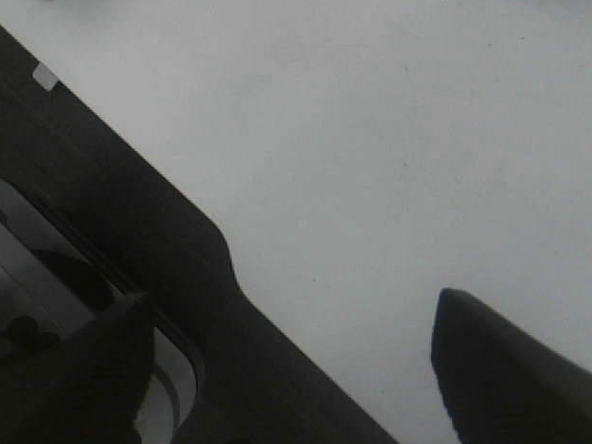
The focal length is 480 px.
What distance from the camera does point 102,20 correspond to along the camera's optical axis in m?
0.391

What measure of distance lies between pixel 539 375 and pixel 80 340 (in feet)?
0.267

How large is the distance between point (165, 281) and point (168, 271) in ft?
0.080

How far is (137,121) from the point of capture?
1.256 feet

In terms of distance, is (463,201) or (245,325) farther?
(245,325)

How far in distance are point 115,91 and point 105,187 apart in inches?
31.34

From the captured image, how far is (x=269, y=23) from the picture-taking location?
1.293 ft

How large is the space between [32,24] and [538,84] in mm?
424

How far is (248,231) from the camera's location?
0.374 m

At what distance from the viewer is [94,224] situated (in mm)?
1110

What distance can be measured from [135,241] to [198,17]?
0.804 metres

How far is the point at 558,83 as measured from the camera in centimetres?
40.3

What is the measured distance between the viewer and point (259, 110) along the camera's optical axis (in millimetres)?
385

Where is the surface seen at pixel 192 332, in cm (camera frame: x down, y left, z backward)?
(25.1, 23.5, -110.1)

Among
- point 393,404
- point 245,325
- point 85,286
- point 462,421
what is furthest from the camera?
point 245,325

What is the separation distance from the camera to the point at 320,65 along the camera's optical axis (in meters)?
0.392

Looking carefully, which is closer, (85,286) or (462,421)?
(462,421)

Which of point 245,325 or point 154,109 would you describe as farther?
point 245,325

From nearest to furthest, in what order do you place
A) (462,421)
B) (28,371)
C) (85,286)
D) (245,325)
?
(28,371)
(462,421)
(85,286)
(245,325)

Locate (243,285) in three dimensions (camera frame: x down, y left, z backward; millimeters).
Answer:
(49, 40, -369)

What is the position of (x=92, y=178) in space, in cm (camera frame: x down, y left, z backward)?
(-10.2, 47.7, -112.2)

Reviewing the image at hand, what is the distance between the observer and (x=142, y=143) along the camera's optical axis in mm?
381

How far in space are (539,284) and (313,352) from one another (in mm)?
184
